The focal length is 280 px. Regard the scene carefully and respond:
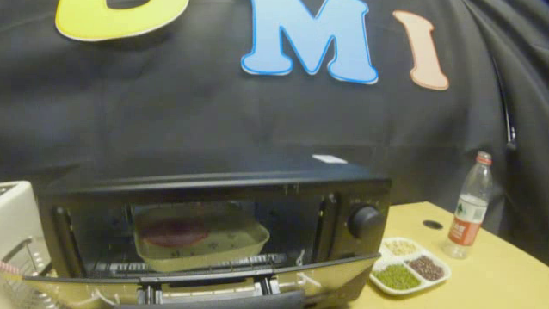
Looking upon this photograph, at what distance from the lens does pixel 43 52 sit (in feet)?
1.27

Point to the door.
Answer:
(201, 288)

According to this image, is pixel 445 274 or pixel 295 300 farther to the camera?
pixel 445 274

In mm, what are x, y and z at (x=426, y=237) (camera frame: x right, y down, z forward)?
(361, 190, 539)

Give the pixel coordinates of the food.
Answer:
[175,231]

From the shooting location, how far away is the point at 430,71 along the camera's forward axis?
729mm

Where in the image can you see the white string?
(304,277)

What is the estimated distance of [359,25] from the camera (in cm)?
64.4

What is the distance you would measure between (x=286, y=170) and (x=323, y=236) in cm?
8.9

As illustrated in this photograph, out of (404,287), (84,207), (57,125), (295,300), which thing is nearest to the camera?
(295,300)

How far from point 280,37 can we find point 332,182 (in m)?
0.46

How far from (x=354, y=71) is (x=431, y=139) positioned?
0.34 m

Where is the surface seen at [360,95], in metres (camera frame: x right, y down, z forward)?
(0.217, -0.169, 0.648)

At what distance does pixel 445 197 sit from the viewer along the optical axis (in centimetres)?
80.3

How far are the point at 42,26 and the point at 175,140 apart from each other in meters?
0.44

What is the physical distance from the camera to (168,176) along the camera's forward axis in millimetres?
228

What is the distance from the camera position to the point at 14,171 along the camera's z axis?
38.7cm

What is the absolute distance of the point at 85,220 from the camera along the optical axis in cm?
23.3

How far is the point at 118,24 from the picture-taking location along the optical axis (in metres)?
0.44

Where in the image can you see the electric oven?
(213, 231)

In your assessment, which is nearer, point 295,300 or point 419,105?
point 295,300
